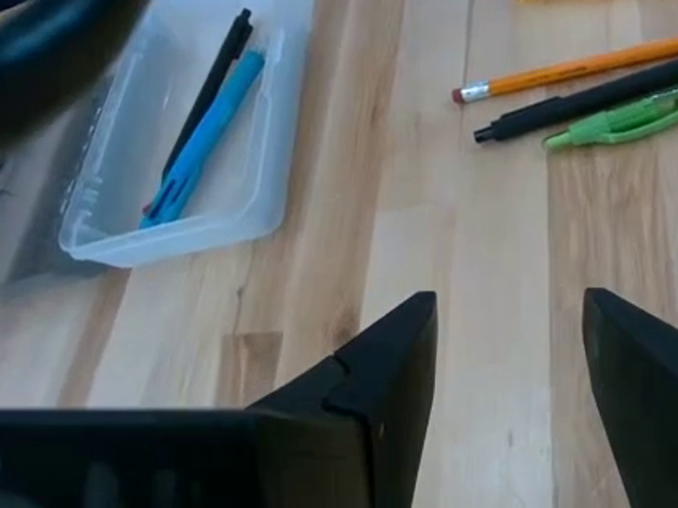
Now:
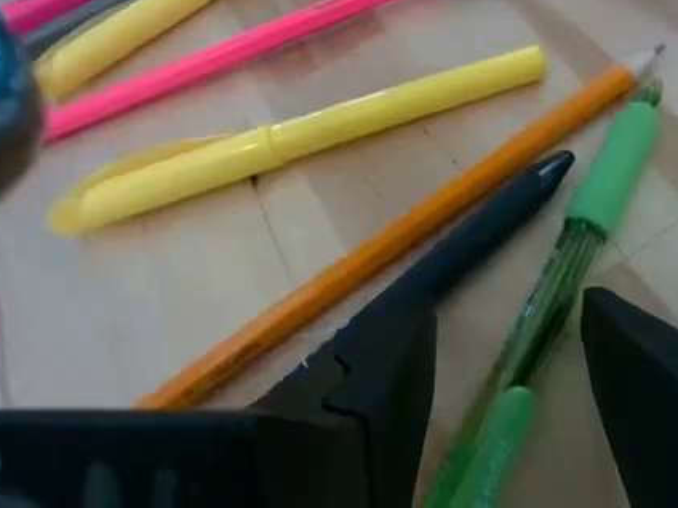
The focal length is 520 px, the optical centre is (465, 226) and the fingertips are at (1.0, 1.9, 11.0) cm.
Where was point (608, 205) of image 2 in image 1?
out of view
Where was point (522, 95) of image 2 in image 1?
out of view
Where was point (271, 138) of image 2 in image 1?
out of view
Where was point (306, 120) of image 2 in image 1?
out of view
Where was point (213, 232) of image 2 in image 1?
[578, 14]
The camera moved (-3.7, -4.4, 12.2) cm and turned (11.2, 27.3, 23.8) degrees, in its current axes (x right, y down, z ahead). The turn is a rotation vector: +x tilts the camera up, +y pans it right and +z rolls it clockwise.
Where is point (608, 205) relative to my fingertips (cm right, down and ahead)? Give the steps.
Match in image 1: out of view, so can't triangulate
Depth ≈ 11.6 cm
Right of the camera = (x - centre x) × depth / focal length = (608 - 465) × 11.6 / 520 = 3.2 cm
Down from the camera = (y - centre y) × depth / focal length = (205 - 226) × 11.6 / 520 = -0.5 cm
Offset = (right, down, depth) - fingertips = (3.2, -0.5, 11.6) - (1.0, 1.9, 11.0) = (2.2, -2.4, 0.6) cm
If I closed now, would that point be between the fingertips? no
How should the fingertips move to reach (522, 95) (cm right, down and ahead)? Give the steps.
Match in image 1: out of view, so can't triangulate
Depth ≈ 14.1 cm
Right of the camera = (x - centre x) × depth / focal length = (522 - 465) × 14.1 / 520 = 1.5 cm
Down from the camera = (y - centre y) × depth / focal length = (95 - 226) × 14.1 / 520 = -3.6 cm
Offset = (right, down, depth) - fingertips = (1.5, -3.6, 14.1) - (1.0, 1.9, 11.0) = (0.5, -5.5, 3.1) cm
If I closed now, would that point be between the fingertips? no
